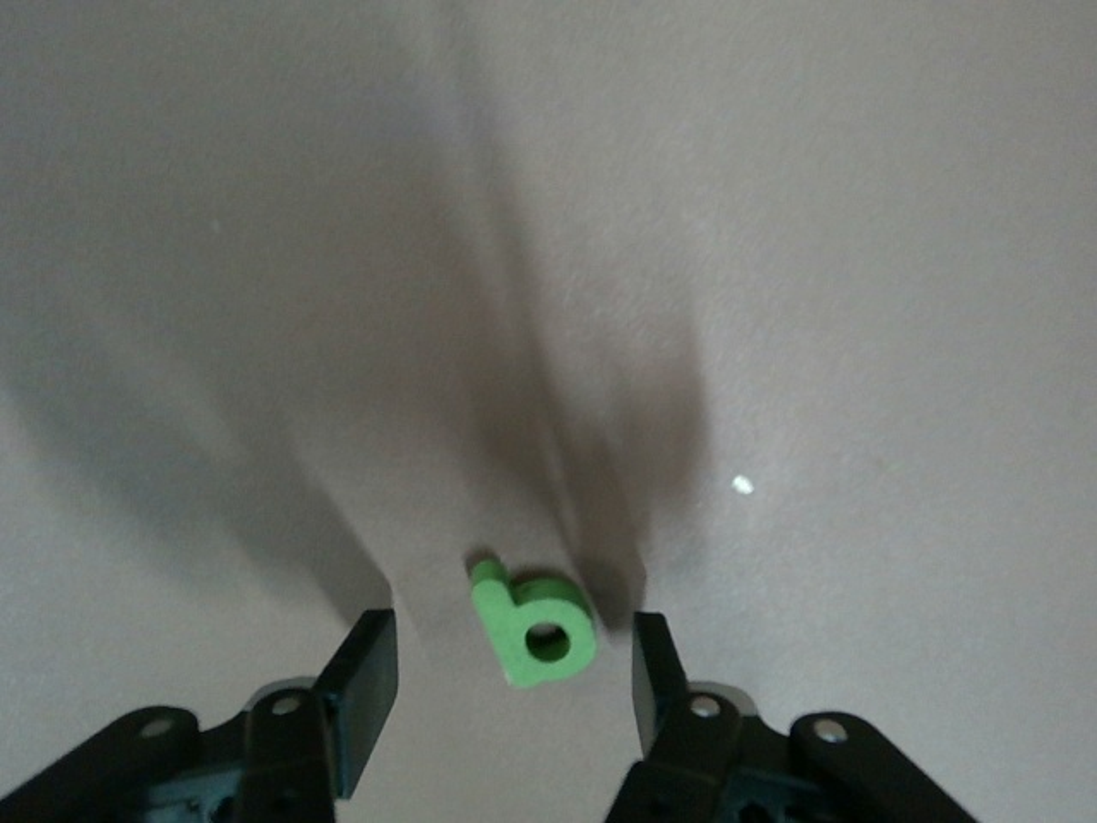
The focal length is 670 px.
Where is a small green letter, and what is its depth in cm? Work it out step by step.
Location: (539, 624)
Endpoints: (489, 635), (581, 594)
Size in the image = √((581 - 489)² + (635 - 594)²) = 101 px
Physical size ≈ 2.3 cm
Distance = focal length × physical size / size in the image = 670 × 2.3 / 101 = 15.3 cm
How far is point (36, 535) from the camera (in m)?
0.145
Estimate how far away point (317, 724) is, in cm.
10.9
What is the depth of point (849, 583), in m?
0.159
